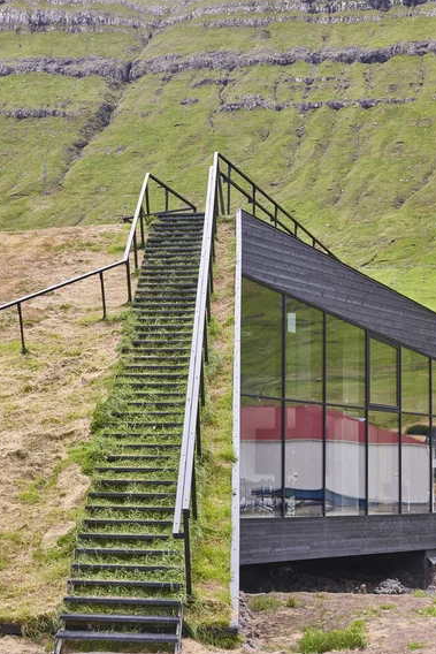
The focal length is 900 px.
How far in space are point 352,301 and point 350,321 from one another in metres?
0.38

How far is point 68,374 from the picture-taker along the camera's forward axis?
43.9 ft

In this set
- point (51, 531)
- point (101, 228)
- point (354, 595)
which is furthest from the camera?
point (101, 228)

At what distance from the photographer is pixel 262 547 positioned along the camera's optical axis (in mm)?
12731

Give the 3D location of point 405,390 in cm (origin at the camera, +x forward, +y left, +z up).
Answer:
(1694, -355, -121)

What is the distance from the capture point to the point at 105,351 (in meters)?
13.9

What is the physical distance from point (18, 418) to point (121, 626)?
4.46 meters

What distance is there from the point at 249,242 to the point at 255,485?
387 centimetres

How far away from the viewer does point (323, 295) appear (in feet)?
49.3

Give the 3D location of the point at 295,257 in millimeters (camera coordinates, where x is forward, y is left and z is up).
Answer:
(14699, -1265, 1142)

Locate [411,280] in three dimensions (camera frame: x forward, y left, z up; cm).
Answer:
(7796, -1683, 406)

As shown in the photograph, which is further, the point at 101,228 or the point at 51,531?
the point at 101,228

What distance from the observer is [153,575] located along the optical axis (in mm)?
8984

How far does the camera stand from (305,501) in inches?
541

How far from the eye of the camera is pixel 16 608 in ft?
28.0

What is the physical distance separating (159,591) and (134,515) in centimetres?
131

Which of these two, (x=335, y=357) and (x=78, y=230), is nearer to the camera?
(x=335, y=357)

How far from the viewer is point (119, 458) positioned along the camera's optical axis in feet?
36.1

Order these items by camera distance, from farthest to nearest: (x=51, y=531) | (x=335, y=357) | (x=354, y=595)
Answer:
1. (x=335, y=357)
2. (x=354, y=595)
3. (x=51, y=531)

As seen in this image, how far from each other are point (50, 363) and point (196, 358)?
406 centimetres

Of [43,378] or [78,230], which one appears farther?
[78,230]

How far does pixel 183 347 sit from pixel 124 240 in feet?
23.3

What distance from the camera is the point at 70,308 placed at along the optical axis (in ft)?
53.0
